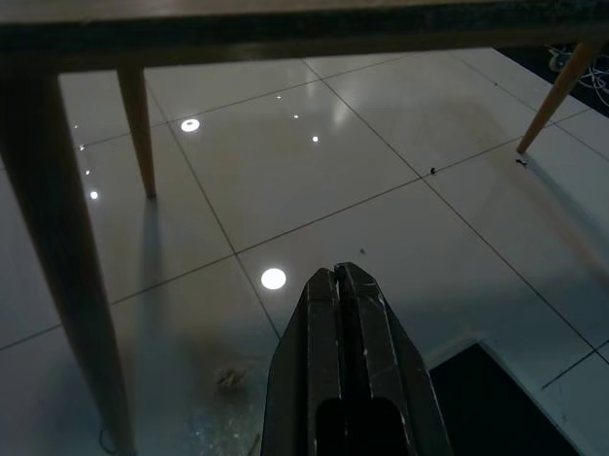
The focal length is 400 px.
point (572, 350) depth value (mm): 827
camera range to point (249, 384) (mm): 785
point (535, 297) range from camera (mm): 903
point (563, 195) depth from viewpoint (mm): 1093
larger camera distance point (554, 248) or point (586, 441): point (554, 248)
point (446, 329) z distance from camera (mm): 858
